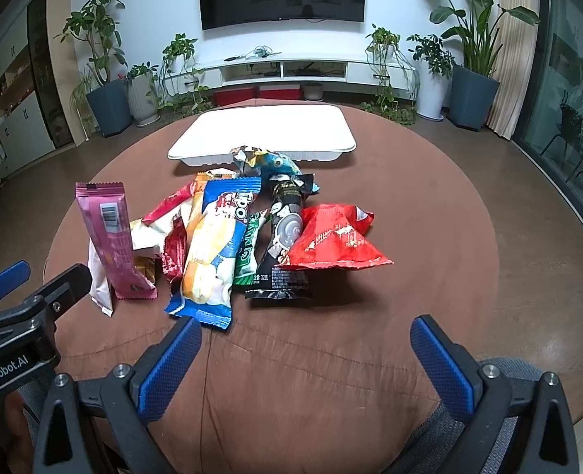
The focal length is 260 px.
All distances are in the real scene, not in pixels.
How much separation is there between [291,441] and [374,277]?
159 millimetres

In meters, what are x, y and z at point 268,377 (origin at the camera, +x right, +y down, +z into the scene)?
(-0.018, 0.101, 0.163)

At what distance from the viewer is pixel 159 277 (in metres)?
0.226

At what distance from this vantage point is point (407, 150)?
408 millimetres

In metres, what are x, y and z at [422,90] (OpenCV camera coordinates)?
(1.125, -1.299, 1.743)

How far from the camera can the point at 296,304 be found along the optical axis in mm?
208

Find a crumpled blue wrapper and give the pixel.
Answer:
(262, 162)

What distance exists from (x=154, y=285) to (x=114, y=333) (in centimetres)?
6.4

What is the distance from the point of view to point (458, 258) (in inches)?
9.30

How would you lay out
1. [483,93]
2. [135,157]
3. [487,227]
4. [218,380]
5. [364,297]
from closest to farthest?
[218,380], [364,297], [487,227], [135,157], [483,93]

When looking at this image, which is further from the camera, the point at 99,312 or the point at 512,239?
the point at 512,239

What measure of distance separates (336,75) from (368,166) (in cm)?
202.9

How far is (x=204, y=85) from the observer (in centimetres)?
192.0

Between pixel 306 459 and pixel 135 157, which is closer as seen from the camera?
pixel 306 459

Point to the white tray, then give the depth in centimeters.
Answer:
[262, 131], 43.2 centimeters

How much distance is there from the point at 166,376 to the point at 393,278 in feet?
0.685

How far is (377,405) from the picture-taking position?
0.469ft

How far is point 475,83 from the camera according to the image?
145.7 centimetres

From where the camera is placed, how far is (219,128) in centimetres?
45.4
